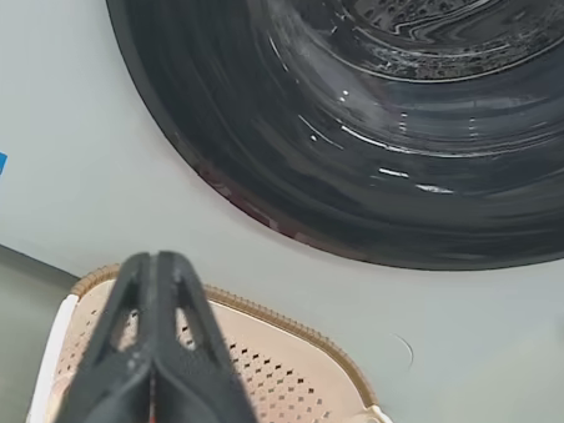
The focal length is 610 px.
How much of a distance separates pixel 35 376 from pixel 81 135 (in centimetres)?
23.5

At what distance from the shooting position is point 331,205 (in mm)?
494

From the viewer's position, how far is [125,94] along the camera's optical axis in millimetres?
470

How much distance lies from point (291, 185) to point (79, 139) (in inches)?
7.10

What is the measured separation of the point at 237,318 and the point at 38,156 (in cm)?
22.6

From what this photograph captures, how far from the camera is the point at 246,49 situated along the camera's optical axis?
442mm

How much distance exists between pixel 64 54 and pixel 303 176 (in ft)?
0.675

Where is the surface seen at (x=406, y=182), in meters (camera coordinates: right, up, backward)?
(0.093, 0.021, -0.501)

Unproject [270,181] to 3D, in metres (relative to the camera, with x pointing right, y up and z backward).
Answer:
(-0.009, 0.022, -0.479)

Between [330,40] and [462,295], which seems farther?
[462,295]

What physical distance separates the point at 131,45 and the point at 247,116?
9.8cm

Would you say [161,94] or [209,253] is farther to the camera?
[209,253]

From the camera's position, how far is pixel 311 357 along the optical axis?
559mm

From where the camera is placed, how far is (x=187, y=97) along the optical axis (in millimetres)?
443

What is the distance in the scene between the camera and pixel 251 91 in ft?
1.484

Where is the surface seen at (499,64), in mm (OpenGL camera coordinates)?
(160, 109, -507)

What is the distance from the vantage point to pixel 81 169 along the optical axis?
0.517m

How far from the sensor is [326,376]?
56.4cm

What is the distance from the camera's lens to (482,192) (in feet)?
1.674

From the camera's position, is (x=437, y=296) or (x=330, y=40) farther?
(x=437, y=296)

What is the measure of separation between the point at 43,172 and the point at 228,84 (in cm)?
19.6
